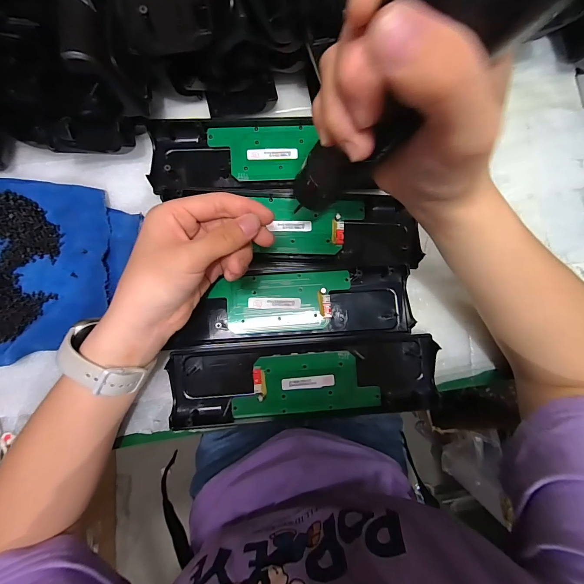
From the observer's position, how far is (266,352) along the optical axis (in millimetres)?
297

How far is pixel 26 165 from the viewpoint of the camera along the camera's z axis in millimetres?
303

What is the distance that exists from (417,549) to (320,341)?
16.8cm

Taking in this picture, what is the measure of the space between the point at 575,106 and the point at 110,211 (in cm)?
50.0

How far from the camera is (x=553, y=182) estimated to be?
1.039 feet

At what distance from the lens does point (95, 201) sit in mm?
296

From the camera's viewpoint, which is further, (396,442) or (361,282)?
(396,442)

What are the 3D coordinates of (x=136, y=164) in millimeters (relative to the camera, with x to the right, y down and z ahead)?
(-155, -127, 309)

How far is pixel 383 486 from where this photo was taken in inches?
15.26

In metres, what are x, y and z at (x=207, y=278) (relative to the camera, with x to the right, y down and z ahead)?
(-0.069, -0.011, 0.253)

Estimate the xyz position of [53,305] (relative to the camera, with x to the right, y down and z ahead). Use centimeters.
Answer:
(-22.4, 1.2, 29.1)

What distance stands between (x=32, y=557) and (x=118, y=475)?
3.244ft

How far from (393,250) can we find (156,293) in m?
0.219

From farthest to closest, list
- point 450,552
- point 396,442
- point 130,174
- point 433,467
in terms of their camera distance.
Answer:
point 433,467
point 396,442
point 130,174
point 450,552

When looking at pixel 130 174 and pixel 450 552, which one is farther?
pixel 130 174

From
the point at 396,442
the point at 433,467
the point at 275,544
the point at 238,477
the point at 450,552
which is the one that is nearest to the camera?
the point at 450,552

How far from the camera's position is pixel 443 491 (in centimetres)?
102.2

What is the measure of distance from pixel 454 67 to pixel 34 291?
1.177 ft

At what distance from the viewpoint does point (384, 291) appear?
304mm

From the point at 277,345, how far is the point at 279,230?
111 mm

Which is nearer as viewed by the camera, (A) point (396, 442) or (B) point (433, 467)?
(A) point (396, 442)

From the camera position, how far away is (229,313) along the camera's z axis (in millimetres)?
289

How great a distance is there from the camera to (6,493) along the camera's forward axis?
0.235 meters
